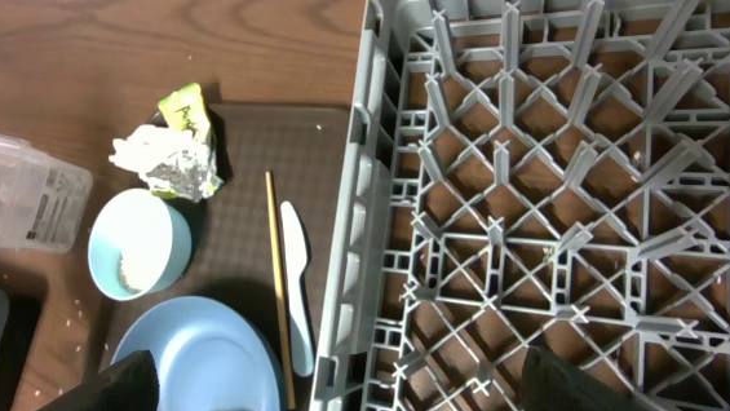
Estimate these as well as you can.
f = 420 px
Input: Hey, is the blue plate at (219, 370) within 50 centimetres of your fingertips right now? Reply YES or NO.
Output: YES
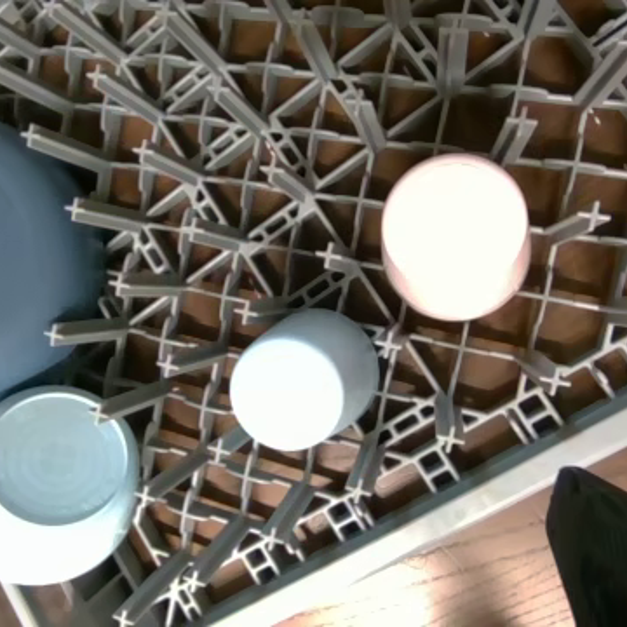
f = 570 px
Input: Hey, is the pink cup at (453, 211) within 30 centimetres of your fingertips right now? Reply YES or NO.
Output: YES
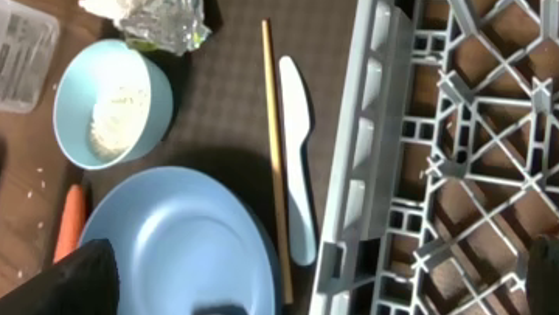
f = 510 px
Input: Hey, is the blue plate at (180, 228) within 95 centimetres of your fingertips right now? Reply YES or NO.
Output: YES
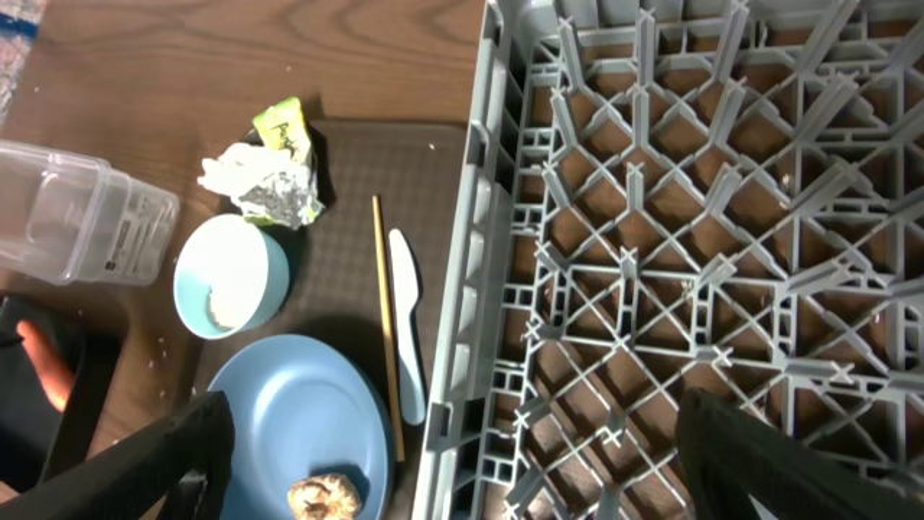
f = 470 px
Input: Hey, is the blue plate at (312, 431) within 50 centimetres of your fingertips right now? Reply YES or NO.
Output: YES
